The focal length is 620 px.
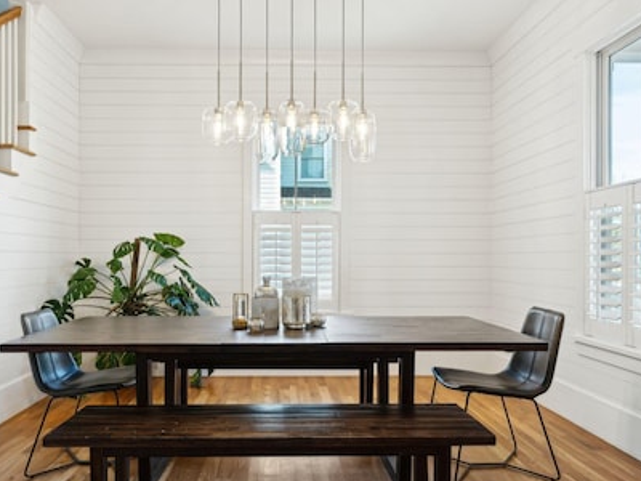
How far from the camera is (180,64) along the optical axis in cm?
566

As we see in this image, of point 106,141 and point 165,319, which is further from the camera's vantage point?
point 106,141

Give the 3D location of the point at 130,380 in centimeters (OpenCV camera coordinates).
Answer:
(-100, 74, 318)

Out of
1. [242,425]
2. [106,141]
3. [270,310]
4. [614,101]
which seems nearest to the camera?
[242,425]

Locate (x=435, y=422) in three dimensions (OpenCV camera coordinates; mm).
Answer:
(450, 718, 2428)

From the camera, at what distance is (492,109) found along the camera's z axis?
5.81m

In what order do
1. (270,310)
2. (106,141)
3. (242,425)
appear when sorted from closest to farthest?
(242,425) → (270,310) → (106,141)

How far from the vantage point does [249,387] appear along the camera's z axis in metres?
5.23

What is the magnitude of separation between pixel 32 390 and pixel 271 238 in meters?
2.37

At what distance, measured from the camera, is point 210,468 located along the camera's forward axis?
10.4 ft

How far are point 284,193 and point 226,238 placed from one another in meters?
0.69

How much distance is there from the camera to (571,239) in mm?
4205

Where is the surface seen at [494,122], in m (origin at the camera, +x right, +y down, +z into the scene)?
(1.58, -1.07, 5.76)

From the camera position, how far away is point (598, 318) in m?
3.85

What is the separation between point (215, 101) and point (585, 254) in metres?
3.44

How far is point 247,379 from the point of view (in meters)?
5.55

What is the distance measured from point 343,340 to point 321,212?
10.5 feet

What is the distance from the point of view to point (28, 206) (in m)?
4.39

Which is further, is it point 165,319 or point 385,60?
point 385,60

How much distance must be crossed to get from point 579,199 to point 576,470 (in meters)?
1.74

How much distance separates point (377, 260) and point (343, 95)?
153cm

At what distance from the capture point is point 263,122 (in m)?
3.34

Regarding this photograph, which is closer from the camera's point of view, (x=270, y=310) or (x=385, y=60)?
(x=270, y=310)
